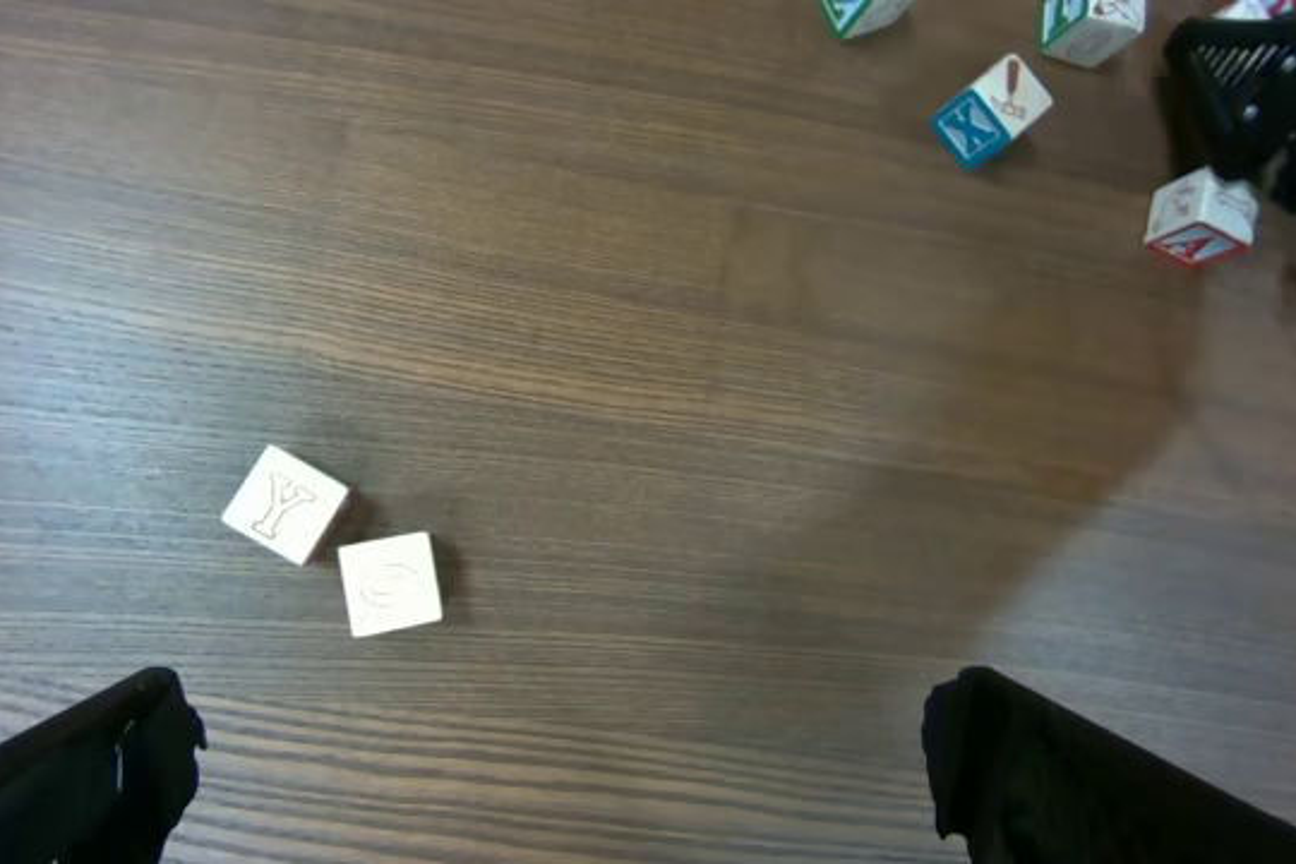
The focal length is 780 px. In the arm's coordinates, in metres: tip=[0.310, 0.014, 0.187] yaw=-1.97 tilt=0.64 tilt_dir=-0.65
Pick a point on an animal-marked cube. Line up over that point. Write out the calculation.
Animal-marked cube: pixel (999, 106)
Where the gripper would land: (472, 606)
Offset right in the image ≈ 0.217 m
Offset up in the image ≈ 0.210 m
Image right, in the arm's axes = (cos(yaw), sin(yaw)) = (cos(-1.97), sin(-1.97)) = (-0.389, -0.921)
Image up, in the arm's axes = (-sin(yaw), cos(yaw)) = (0.921, -0.389)
Move = offset right * image right + offset up * image up = 0.217 * (-0.389, -0.921) + 0.210 * (0.921, -0.389) = (0.109, -0.282) m
New position = tip + move = (0.310, 0.014) + (0.109, -0.282) = (0.419, -0.268) m
Length of the move = sqrt(0.109^2 + (-0.282)^2) = 0.302 m
Lined up before moving (within 0.02 m)? 0.302 >= 0.02, so no
